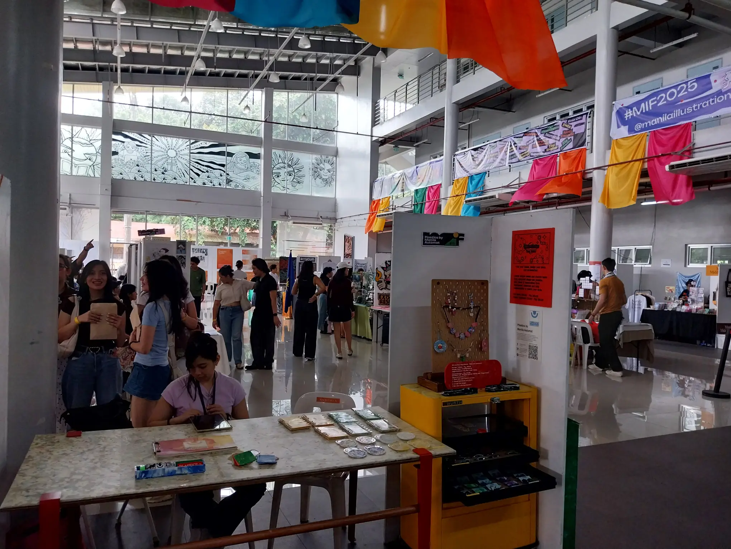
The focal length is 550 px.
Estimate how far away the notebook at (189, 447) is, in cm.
251.3
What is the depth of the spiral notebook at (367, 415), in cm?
311.0
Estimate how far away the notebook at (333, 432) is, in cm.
270.0
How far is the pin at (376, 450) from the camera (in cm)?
247.4
